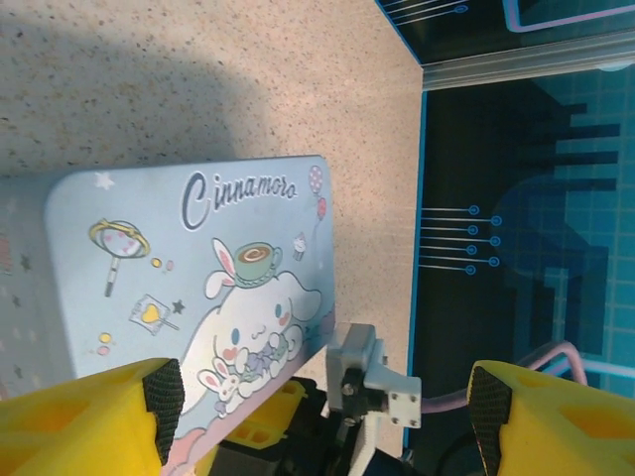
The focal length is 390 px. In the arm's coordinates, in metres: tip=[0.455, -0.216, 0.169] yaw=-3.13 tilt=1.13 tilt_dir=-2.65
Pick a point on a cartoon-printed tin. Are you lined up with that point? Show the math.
Cartoon-printed tin: at (199, 263)
Where the gripper would land if it went straight down: (116, 331)
Error right in the image ≈ 0.037 m
Error up in the image ≈ 0.021 m
Image right, in the arm's axes = (cos(yaw), sin(yaw)) = (cos(-3.13), sin(-3.13)) = (-1.000, -0.012)
Image up, in the arm's axes = (-sin(yaw), cos(yaw)) = (0.012, -1.000)
Move = error right × image right + error up × image up = 0.037 × (-1.000, -0.012) + 0.021 × (0.012, -1.000) = (-0.037, -0.021) m
New position = tip + move = (0.455, -0.216) + (-0.037, -0.021) = (0.418, -0.237) m
Length of the move = √((-0.037)² + (-0.021)²) = 0.043 m
Lined up (within 0.02 m)? 0.043 ≥ 0.02, so no
